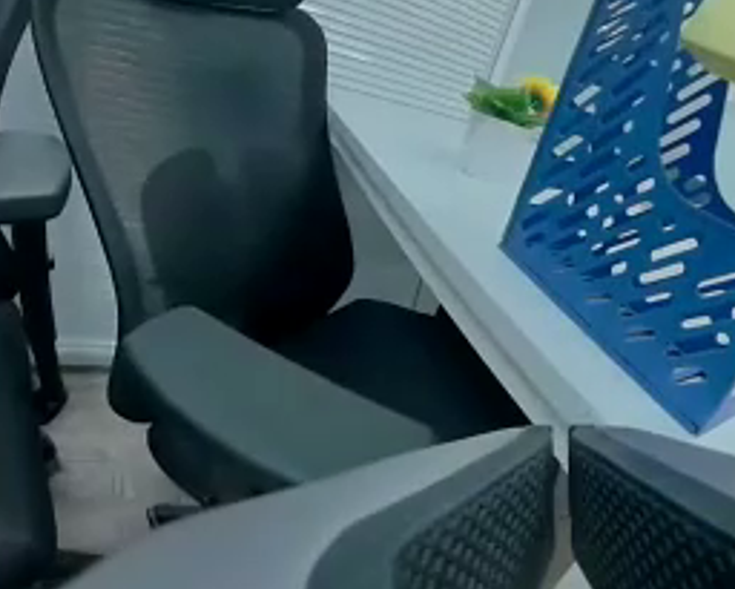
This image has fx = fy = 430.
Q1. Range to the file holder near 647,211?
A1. 9.2 inches

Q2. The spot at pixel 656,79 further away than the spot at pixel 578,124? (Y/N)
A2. N

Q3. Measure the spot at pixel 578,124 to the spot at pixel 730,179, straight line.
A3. 71.9 inches

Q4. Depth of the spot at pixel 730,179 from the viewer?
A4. 55.2 inches

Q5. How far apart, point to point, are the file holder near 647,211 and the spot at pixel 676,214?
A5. 0.9 inches

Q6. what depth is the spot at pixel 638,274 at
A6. 9.6 inches

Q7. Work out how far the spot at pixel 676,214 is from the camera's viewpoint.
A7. 8.4 inches

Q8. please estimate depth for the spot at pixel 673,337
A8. 8.7 inches

